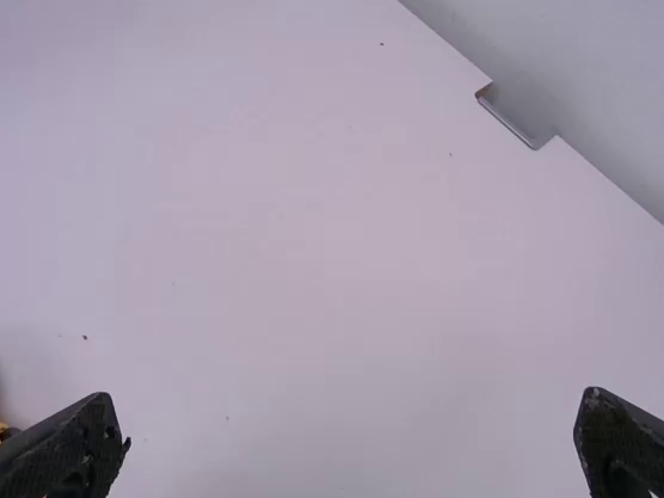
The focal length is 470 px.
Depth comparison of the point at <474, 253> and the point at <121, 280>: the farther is the point at <474, 253>.
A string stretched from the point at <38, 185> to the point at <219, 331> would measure 13cm.
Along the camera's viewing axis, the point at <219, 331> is 24cm out.
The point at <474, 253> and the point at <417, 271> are 4cm apart.
